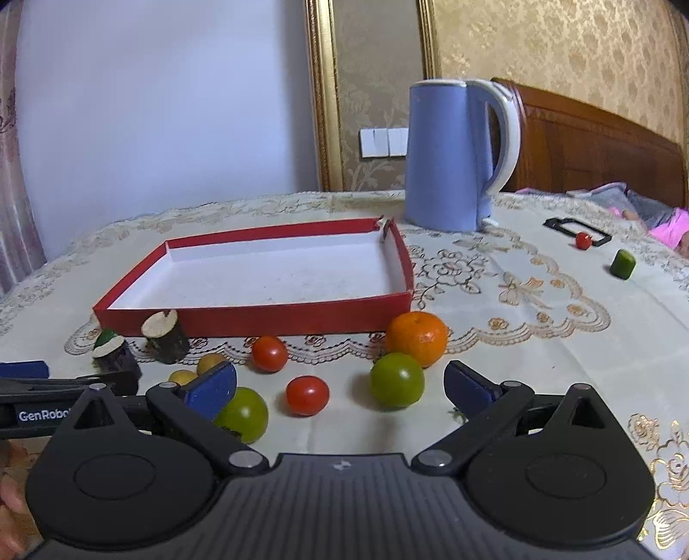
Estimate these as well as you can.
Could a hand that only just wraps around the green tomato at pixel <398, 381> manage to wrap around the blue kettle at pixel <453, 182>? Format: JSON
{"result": "no"}
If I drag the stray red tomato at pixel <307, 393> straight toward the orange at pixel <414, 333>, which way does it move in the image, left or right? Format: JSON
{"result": "right"}
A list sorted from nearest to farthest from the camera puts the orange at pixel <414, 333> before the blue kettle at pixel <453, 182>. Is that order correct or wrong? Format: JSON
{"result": "correct"}
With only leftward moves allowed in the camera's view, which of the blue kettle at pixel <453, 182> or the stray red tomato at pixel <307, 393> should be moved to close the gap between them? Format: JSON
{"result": "the blue kettle"}
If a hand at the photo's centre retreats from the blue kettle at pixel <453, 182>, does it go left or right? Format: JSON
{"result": "left"}
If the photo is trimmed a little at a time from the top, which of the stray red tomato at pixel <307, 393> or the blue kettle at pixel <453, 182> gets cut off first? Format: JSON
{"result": "the blue kettle"}
